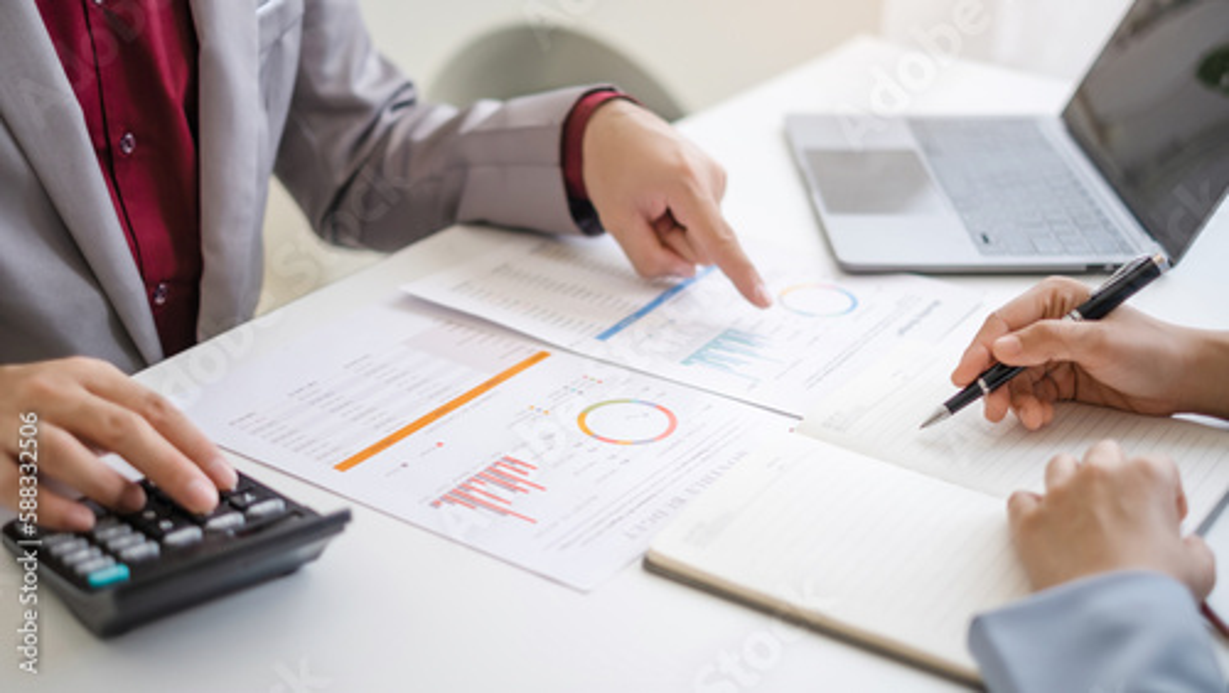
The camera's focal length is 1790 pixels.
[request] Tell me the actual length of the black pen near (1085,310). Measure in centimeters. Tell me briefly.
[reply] close to 13.4 centimetres
